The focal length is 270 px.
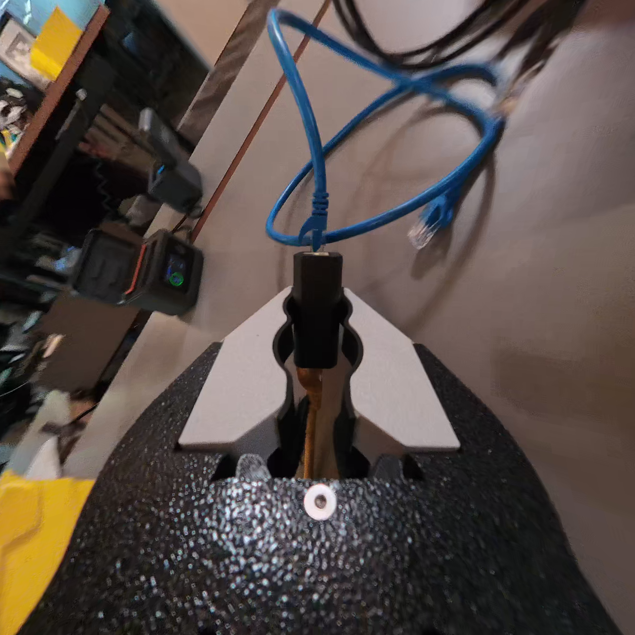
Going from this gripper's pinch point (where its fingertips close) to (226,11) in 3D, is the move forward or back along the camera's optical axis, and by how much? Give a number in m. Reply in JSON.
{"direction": "forward", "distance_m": 2.890}

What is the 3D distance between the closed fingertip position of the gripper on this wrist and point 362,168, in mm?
125

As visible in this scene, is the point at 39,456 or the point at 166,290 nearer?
the point at 166,290

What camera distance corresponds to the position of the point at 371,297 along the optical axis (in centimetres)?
16.9

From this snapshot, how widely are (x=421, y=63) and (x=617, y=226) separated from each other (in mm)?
197

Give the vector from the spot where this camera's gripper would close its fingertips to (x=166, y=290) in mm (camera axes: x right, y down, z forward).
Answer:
(-144, -10, 103)

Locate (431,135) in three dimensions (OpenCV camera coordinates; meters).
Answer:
(0.079, -0.126, 0.185)

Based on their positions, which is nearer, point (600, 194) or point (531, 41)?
point (600, 194)

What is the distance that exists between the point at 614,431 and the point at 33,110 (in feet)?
7.205

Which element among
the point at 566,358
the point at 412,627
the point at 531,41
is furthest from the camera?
the point at 531,41

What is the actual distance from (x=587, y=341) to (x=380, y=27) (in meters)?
0.336

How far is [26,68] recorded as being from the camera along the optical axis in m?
1.512

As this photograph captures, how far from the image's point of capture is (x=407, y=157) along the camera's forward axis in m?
0.190

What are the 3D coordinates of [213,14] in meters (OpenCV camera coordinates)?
(-1.156, -3.377, 2.971)

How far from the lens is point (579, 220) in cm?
12.2

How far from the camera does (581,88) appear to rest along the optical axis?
140 mm

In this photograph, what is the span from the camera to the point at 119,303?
0.264 metres

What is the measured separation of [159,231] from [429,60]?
0.280 m

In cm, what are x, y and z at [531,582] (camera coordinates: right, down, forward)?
(3.3, 4.1, 4.1)

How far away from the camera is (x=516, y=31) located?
174 millimetres

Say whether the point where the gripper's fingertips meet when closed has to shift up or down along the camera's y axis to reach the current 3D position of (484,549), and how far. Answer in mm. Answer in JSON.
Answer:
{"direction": "down", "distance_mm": 54}

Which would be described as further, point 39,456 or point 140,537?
point 39,456

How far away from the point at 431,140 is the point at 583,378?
6.62 inches

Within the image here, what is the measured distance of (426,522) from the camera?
4.7cm

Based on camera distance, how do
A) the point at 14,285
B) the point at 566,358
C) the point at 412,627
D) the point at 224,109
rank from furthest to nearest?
1. the point at 14,285
2. the point at 224,109
3. the point at 566,358
4. the point at 412,627

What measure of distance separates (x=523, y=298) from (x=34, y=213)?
164.5 centimetres

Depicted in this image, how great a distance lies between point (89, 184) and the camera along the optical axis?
119.0cm
